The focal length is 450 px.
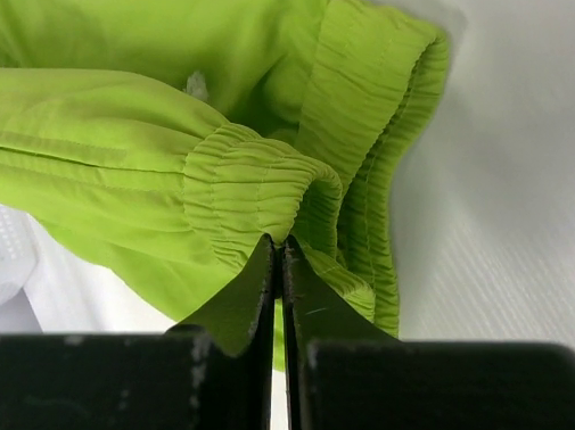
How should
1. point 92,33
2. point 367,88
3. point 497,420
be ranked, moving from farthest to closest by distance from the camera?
point 92,33, point 367,88, point 497,420

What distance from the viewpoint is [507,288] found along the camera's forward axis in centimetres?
18.8

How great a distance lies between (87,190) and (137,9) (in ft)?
0.43

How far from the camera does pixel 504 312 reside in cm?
19.0

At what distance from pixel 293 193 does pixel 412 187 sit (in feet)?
0.26

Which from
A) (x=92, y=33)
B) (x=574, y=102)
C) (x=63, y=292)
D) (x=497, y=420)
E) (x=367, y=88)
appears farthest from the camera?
(x=63, y=292)

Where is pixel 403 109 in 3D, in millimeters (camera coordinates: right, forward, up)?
(53, 206, 48)

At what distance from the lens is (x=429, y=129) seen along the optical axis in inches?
7.64

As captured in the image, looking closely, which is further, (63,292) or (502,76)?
(63,292)

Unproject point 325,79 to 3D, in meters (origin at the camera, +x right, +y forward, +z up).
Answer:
(0.019, 0.224, 0.067)

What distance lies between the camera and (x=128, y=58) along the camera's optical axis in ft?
0.94

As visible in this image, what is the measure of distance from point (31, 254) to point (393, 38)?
539 mm

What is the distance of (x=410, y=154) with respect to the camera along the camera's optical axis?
202mm

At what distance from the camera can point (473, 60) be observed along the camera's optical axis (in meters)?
0.17

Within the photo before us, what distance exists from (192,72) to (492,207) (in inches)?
7.10

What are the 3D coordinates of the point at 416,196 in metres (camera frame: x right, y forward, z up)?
(0.059, 0.205, 0.008)

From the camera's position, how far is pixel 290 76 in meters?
0.24

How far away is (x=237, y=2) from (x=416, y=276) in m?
0.17

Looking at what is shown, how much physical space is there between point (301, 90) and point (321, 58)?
0.02 metres

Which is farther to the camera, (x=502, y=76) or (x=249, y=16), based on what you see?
(x=249, y=16)

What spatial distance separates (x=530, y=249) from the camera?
0.585 ft

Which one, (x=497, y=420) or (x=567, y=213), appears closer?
(x=497, y=420)

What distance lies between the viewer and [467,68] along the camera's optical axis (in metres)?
0.18
